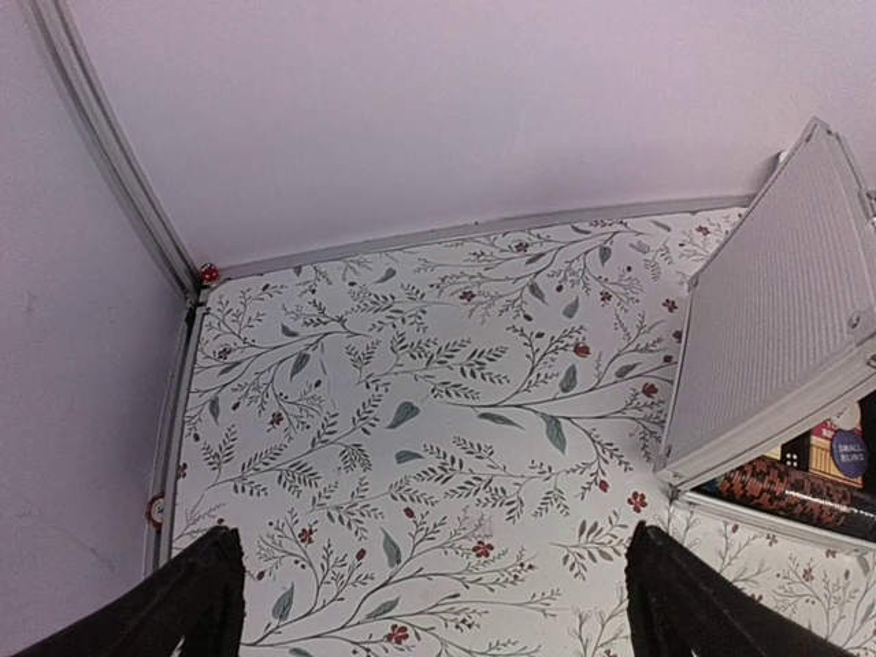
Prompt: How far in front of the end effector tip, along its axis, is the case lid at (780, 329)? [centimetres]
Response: 13.2 cm.

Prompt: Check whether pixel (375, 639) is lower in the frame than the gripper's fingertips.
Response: Yes.

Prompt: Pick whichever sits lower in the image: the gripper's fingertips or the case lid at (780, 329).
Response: The gripper's fingertips.

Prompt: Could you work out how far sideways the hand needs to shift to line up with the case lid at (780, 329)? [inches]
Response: Right by 7.8 in.

